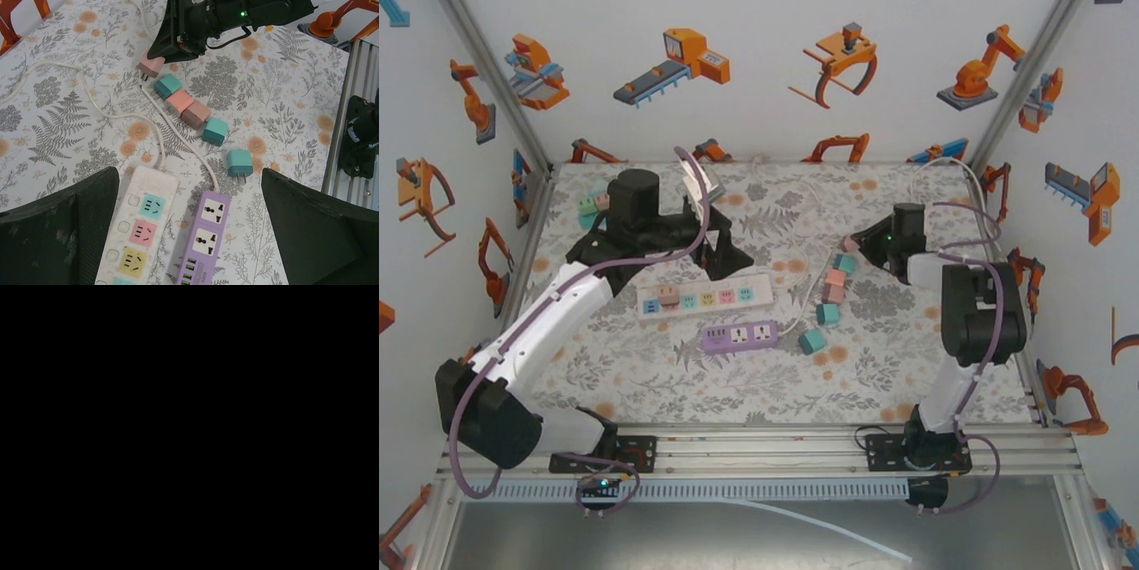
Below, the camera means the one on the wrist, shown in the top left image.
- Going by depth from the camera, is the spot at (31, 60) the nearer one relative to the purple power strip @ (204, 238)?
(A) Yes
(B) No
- B
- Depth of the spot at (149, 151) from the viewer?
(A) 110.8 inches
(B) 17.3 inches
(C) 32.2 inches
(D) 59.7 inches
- B
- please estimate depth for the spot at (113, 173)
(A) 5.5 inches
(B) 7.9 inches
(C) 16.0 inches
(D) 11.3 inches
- A
